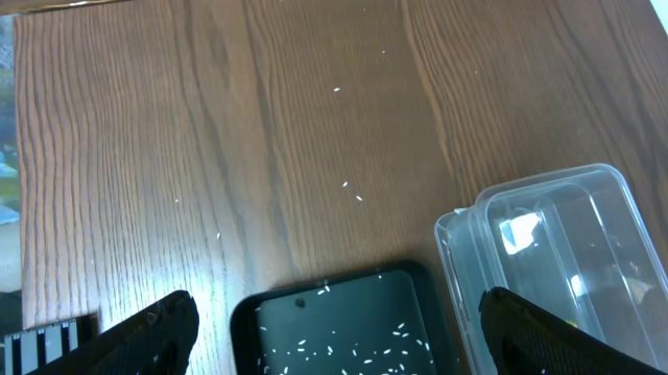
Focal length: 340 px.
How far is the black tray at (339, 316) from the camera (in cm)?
33.0
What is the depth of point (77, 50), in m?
0.374
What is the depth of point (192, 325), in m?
0.099
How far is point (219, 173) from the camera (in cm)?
35.4
